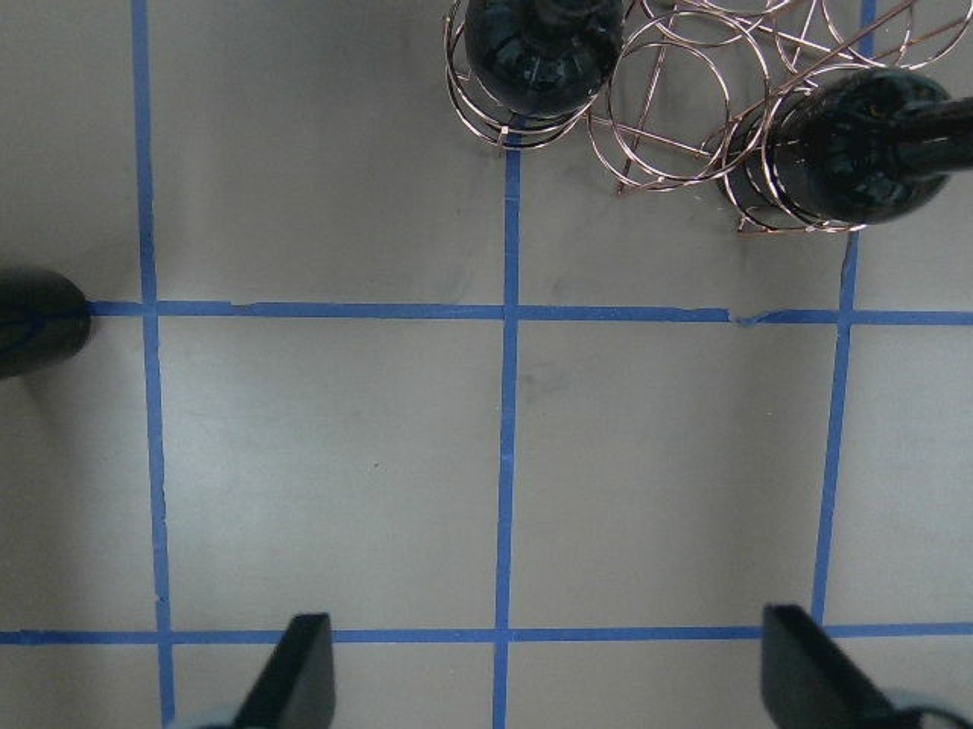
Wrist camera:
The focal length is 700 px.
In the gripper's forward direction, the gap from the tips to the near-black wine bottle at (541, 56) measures 0.150 meters.
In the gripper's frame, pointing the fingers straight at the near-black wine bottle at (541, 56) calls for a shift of 0.009 meters to the right and 0.174 meters up.
